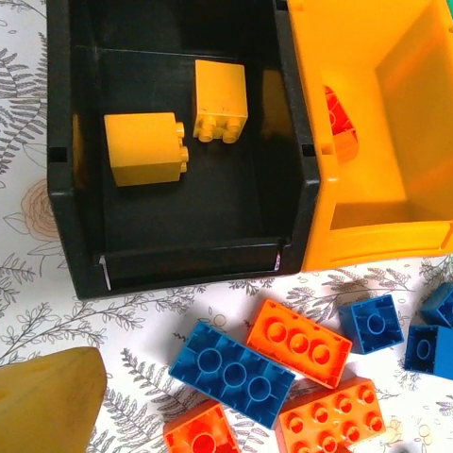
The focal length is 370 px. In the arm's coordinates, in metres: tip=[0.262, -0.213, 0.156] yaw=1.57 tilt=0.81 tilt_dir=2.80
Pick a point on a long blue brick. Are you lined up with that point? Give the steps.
Long blue brick: pixel (230, 372)
Where the gripper would land, going straight down: (213, 350)
Gap right in the picture ≈ 0.010 m
Gap up in the picture ≈ -0.012 m
Picture right, in the arm's axes = (cos(yaw), sin(yaw)) = (cos(1.57), sin(1.57)) = (0.001, 1.000)
Picture up, in the arm's axes = (-sin(yaw), cos(yaw)) = (-1.000, 0.001)
Move = gap right × picture right + gap up × picture up = 0.010 × (0.001, 1.000) + (-0.012) × (-1.000, 0.001) = (0.012, 0.010) m
Goal = tip + move = (0.262, -0.213) + (0.012, 0.010) = (0.274, -0.203) m
Distance to move = √(0.012² + 0.010²) = 0.016 m
Lined up (within 0.02 m)? 0.016 < 0.02, so yes
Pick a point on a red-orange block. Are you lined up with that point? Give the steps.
Red-orange block: pixel (298, 343)
Where the gripper would land, going straight down: (213, 350)
Gap right in the picture ≈ 0.054 m
Gap up in the picture ≈ 0.003 m
Picture right, in the arm's axes = (cos(yaw), sin(yaw)) = (cos(1.57), sin(1.57)) = (0.001, 1.000)
Picture up, in the arm's axes = (-sin(yaw), cos(yaw)) = (-1.000, 0.001)
Move = gap right × picture right + gap up × picture up = 0.054 × (0.001, 1.000) + 0.003 × (-1.000, 0.001) = (-0.003, 0.054) m
Goal = tip + move = (0.262, -0.213) + (-0.003, 0.054) = (0.259, -0.159) m
Distance to move = √((-0.003)² + 0.054²) = 0.054 m
Lined up (within 0.02 m)? 0.054 ≥ 0.02, so no
